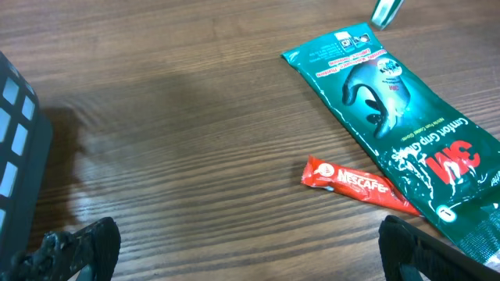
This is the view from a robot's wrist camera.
Checking: how far is the red sachet from my camera right now? Answer in a sentence.

Judging by eye, the red sachet is 244 millimetres from the camera.

Checking: how far is the green packet at (433, 151) from my camera right now? Answer in a sentence.

Judging by eye, the green packet at (433, 151) is 261 millimetres from the camera.

How much length does the red sachet have? Tell me briefly.

The length of the red sachet is about 100 millimetres.

the red sachet, width
Tell me briefly.

For the red sachet, the width is 28 millimetres.

